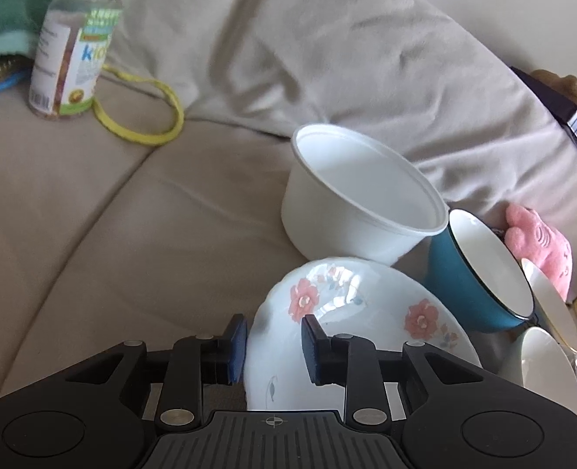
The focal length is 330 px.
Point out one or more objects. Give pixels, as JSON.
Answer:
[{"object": "looped yellow cord", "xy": [140, 129]}]

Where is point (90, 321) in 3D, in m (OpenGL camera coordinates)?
(-0.119, -0.052, -0.166)

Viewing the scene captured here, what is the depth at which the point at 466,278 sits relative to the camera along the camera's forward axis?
0.243 meters

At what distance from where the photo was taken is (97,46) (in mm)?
236

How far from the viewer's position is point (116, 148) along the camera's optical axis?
0.288m

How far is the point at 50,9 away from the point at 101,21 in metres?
0.060

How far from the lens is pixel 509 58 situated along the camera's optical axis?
1.853ft

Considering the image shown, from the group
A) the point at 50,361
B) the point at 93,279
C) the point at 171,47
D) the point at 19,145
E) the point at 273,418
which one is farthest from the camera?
the point at 171,47

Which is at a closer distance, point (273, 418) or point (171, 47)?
point (273, 418)

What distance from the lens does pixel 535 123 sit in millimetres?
428

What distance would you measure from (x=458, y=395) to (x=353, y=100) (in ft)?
1.455

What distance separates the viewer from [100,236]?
0.699 ft

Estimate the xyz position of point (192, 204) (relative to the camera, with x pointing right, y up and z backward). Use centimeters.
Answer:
(-8.2, 2.6, -27.2)

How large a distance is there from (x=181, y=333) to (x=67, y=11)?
11.60 inches

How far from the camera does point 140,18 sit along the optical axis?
361 mm

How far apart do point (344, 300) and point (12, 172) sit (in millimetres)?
290

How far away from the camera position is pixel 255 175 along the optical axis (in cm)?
33.4

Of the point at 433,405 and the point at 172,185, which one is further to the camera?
the point at 172,185
